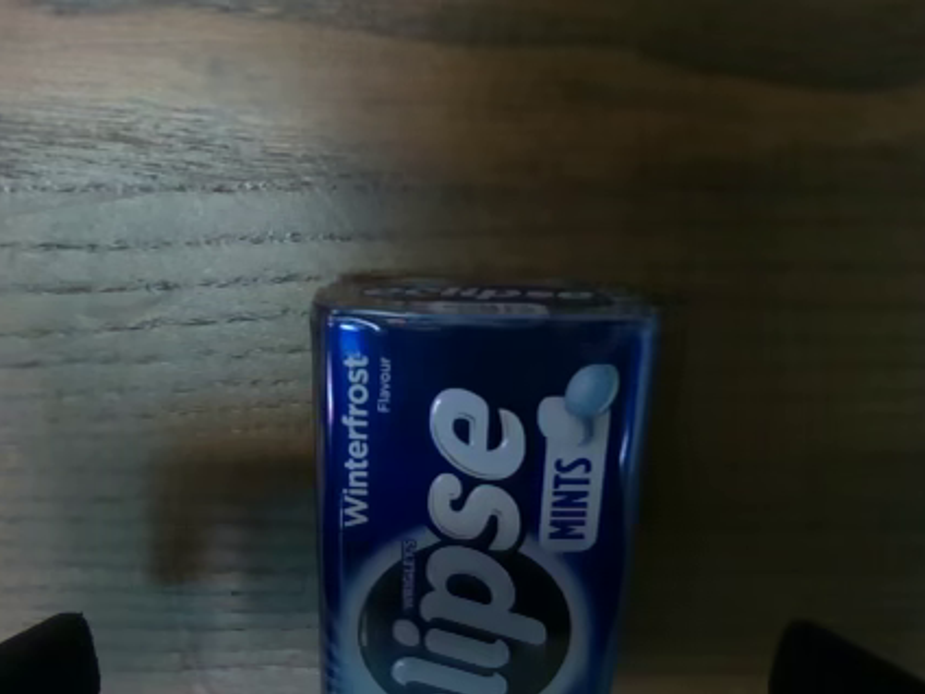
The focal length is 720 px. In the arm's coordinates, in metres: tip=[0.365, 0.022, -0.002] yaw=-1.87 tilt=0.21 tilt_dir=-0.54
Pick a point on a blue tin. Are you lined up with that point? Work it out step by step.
Blue tin: at (487, 544)
Spot straight below the gripper: (440, 618)
Error right in the picture ≈ 0.005 m
Error up in the picture ≈ 0.016 m
Picture right, in the arm's axes = (cos(yaw), sin(yaw)) = (cos(-1.87), sin(-1.87)) = (-0.295, -0.956)
Picture up, in the arm's axes = (-sin(yaw), cos(yaw)) = (0.956, -0.295)
Move = error right × picture right + error up × picture up = 0.005 × (-0.295, -0.956) + 0.016 × (0.956, -0.295) = (0.014, -0.009) m
Goal = tip + move = (0.365, 0.022) + (0.014, -0.009) = (0.379, 0.013) m
Length of the move = √(0.014² + (-0.009)²) = 0.017 m
Lined up (within 0.02 m)? 0.017 < 0.02, so yes
